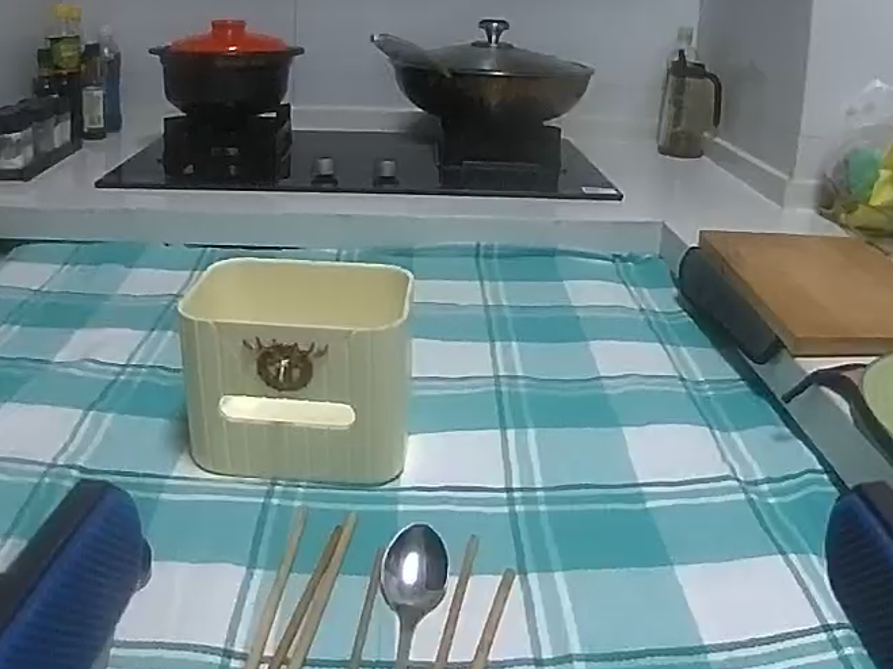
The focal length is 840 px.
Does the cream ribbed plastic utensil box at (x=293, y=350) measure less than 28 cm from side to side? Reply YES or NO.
YES.
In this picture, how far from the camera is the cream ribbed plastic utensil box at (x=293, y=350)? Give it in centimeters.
Close to 54.1 cm.
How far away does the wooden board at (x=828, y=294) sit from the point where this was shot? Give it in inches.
29.9 in.
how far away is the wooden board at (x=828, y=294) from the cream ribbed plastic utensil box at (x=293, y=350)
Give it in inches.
My estimate is 20.2 in.
